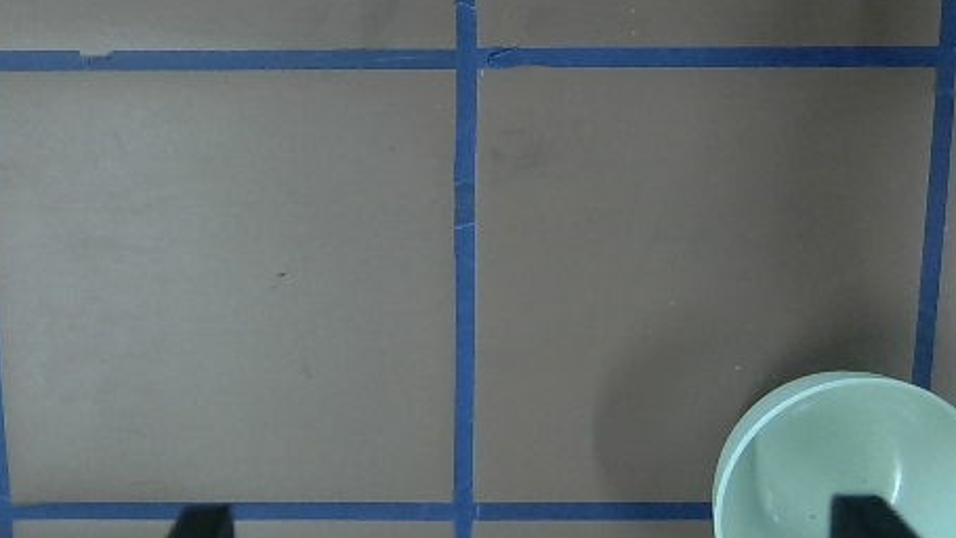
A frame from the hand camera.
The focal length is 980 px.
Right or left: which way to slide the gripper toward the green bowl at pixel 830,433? right
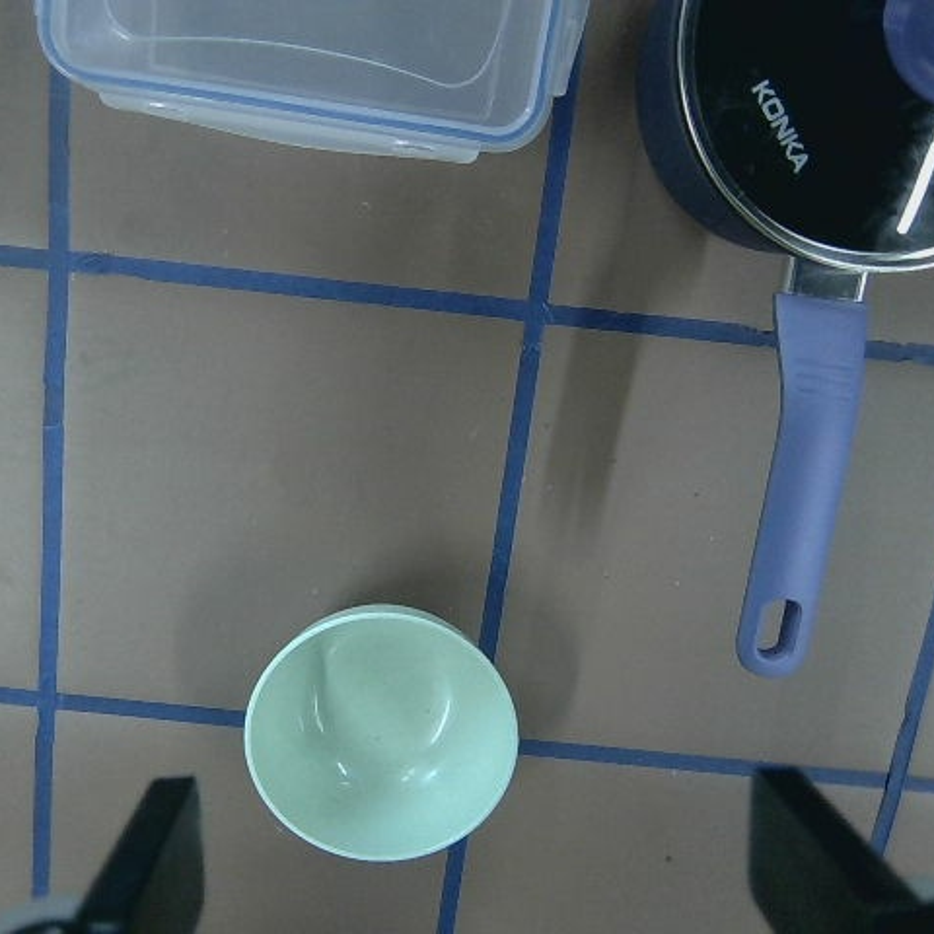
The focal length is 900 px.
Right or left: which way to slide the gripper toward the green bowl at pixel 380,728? left
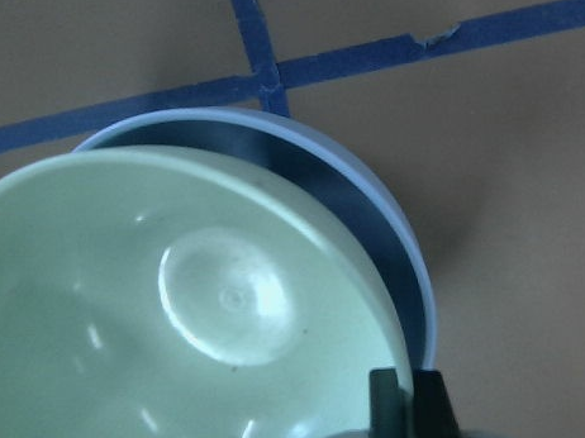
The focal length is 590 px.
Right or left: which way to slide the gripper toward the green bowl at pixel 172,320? left
